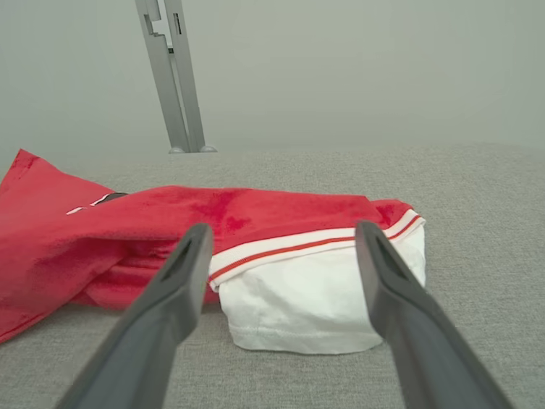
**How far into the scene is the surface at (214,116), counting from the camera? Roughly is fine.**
Roughly 76 centimetres.

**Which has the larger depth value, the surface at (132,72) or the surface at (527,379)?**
The surface at (132,72) lies farther out.

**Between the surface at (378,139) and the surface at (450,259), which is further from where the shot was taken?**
The surface at (378,139) sits farther back.

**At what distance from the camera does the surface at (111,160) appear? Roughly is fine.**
It's roughly 47 centimetres from the lens.

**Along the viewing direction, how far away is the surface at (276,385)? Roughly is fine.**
It's about 21 centimetres away.

